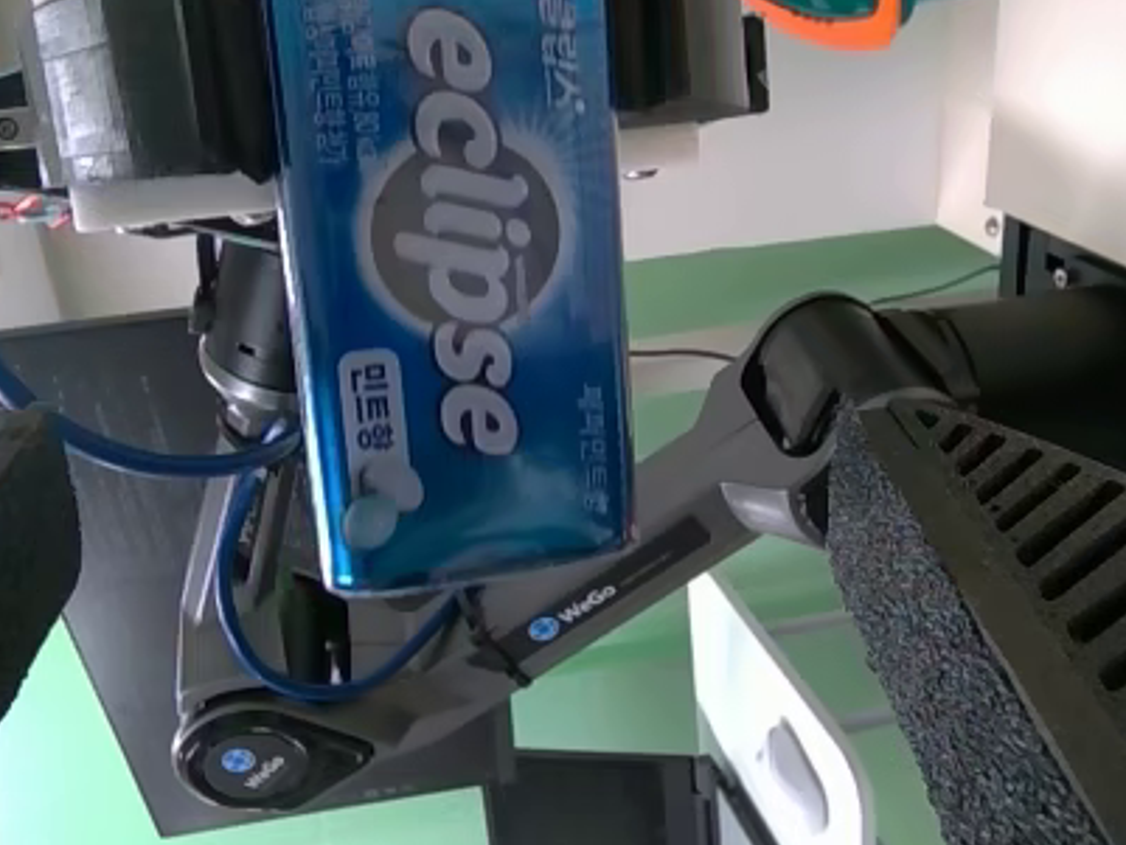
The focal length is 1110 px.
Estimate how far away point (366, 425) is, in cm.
12.7
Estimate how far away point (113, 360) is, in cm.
78.1
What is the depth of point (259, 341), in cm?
37.5
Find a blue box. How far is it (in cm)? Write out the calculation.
Location: (453, 240)
Edges: (288, 254), (619, 237)
Span in the image = sqrt((619 - 288)^2 + (254 - 237)^2) = 331 px
Real span ≈ 3.8 cm
Depth = focal length * real span / span in the image = 1110 * 3.8 / 331 = 12.7 cm
